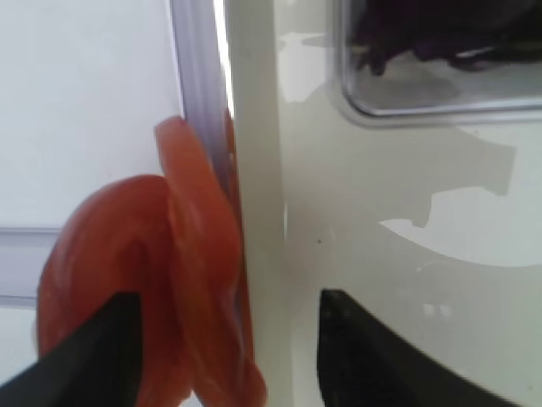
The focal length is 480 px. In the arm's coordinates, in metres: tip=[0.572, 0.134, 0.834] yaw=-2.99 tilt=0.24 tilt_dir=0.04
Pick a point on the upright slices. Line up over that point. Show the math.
Upright slices: at (172, 327)
Spot straight below the gripper: (231, 326)
Offset right in the picture ~ -0.021 m
Offset up in the picture ~ -0.013 m
Picture right, in the arm's axes = (cos(yaw), sin(yaw)) = (cos(-2.99), sin(-2.99)) = (-0.989, -0.151)
Picture up, in the arm's axes = (-sin(yaw), cos(yaw)) = (0.151, -0.989)
Move = offset right * picture right + offset up * picture up = -0.021 * (-0.989, -0.151) + (-0.013) * (0.151, -0.989) = (0.019, 0.016) m
New position = tip + move = (0.572, 0.134) + (0.019, 0.016) = (0.591, 0.150) m
Distance to move = sqrt(0.019**2 + 0.016**2) = 0.025 m
Already lined up (within 0.02 m)? 0.025 >= 0.02, so no
